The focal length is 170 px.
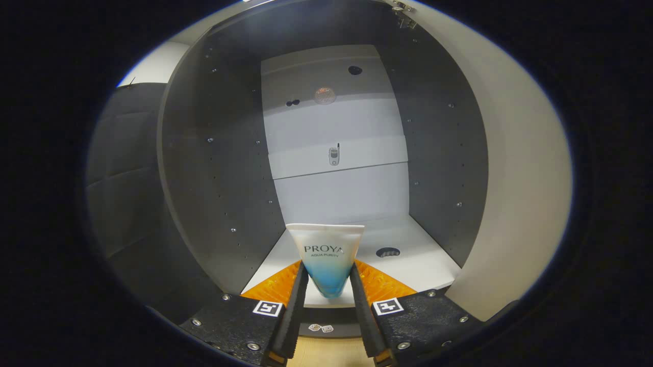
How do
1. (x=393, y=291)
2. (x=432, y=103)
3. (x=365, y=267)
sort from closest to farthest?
1. (x=393, y=291)
2. (x=365, y=267)
3. (x=432, y=103)

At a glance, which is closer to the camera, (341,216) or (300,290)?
(300,290)

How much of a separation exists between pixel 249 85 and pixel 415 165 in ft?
1.458

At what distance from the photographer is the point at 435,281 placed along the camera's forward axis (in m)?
0.170

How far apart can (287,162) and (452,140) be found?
0.349 metres

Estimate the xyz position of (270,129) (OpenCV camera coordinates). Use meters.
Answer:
(-0.155, -0.178, 0.379)

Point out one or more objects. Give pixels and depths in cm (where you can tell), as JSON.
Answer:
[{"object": "white cabinet floor", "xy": [424, 265], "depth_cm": 21.5}, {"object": "metal hinge", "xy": [402, 7]}]

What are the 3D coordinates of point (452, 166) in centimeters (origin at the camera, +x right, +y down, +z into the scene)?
(17.6, -3.9, 19.3)

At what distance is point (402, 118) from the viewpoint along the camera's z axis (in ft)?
1.117

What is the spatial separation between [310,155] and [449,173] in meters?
0.298

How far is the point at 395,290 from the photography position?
0.080 meters

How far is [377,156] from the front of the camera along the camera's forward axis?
37.6 cm

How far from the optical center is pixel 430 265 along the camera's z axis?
20.8 centimetres

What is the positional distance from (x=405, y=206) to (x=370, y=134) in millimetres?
227

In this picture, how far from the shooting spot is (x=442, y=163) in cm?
22.2

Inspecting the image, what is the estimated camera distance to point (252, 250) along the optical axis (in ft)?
0.846

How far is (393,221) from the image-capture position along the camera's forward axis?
39.0 centimetres

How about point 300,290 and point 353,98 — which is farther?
point 353,98
